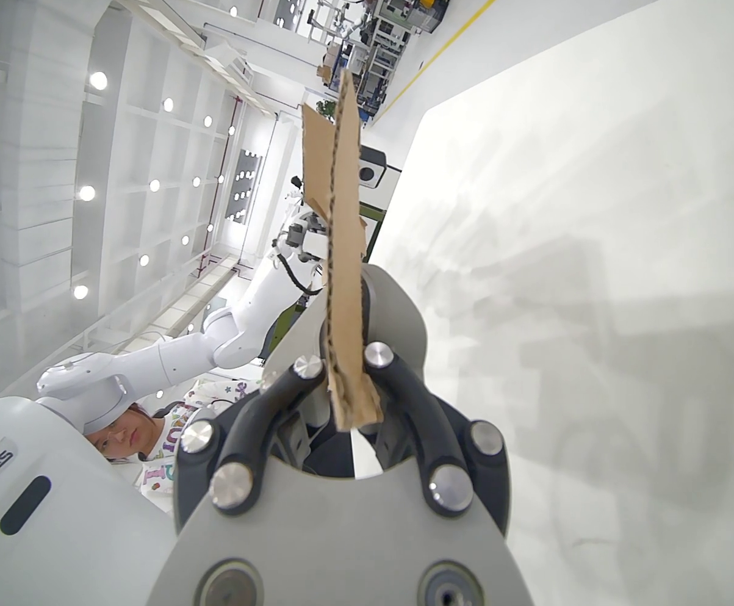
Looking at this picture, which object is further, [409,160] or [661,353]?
[409,160]

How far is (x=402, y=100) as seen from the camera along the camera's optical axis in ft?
9.928

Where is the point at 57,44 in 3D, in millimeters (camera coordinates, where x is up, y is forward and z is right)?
(2675, 2354, -3252)

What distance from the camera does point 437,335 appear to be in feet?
1.118

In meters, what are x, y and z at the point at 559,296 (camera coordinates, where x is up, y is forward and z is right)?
(0.005, 0.194, 0.128)

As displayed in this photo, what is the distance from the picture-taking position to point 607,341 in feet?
0.517

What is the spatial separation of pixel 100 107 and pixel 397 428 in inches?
212.81

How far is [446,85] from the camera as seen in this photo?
196.4cm

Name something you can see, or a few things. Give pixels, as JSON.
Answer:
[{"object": "board", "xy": [341, 230]}]

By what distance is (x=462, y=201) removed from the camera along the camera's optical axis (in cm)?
34.9

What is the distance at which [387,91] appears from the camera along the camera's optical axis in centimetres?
396.1

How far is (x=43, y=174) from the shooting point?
9.987ft

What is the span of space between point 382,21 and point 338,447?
4776 millimetres

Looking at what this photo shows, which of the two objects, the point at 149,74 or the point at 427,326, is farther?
the point at 149,74

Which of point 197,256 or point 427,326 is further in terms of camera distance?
point 197,256

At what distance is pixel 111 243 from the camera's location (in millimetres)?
4256

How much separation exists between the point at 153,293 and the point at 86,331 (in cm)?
139.5

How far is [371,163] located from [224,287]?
21.574ft
